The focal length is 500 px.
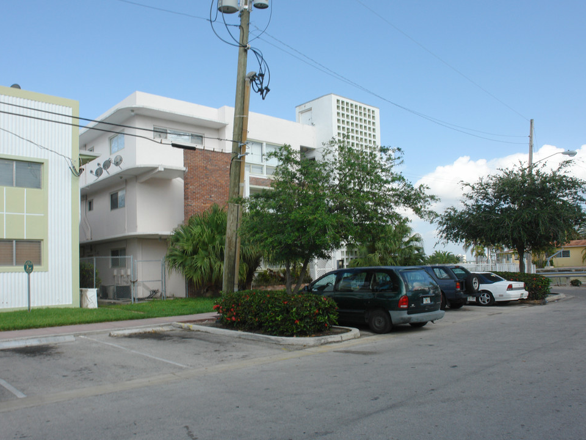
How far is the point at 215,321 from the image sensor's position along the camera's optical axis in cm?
1393

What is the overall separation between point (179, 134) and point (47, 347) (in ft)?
46.1

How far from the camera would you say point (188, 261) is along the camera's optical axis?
20076 millimetres

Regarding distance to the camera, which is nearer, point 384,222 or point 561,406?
point 561,406

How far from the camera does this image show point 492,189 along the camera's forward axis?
22.8m

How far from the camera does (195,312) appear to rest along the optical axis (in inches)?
624

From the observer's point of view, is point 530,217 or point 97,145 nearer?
point 530,217

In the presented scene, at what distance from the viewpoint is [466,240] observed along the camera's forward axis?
24.2m

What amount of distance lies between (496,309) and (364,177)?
28.1 feet

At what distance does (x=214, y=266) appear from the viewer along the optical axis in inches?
782

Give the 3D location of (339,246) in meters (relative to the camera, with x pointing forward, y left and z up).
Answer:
(13.16, -1.22, -0.70)

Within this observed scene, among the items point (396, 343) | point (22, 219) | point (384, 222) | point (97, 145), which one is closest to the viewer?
point (396, 343)

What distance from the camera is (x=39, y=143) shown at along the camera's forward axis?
1760 centimetres

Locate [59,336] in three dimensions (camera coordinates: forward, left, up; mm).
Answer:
(11598, 5429, -2704)

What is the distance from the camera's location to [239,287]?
20.9 meters

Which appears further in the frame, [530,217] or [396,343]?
[530,217]

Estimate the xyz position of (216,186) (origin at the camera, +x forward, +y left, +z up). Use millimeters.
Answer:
(23826, 3658, 1617)

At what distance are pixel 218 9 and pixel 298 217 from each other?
6.61 m

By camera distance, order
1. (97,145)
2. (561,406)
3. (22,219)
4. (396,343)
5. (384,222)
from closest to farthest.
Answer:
1. (561,406)
2. (396,343)
3. (384,222)
4. (22,219)
5. (97,145)

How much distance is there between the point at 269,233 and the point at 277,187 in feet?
3.83

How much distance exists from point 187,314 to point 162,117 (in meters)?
11.9

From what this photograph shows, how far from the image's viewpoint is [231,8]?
45.3 ft

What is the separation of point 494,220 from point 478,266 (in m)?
8.42
